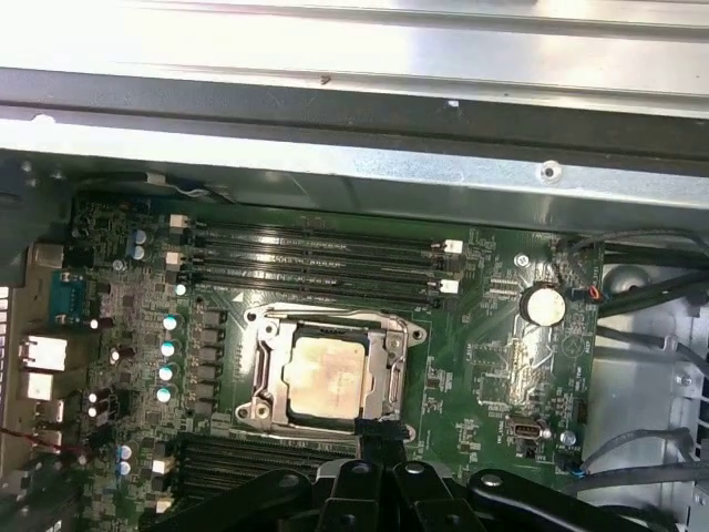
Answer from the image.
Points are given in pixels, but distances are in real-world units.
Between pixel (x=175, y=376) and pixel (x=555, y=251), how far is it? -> 22.7 centimeters
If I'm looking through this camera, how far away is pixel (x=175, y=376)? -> 25.4 centimeters
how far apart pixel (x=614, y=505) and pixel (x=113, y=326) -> 31.0 centimeters
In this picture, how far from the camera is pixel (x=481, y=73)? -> 26.6 centimeters
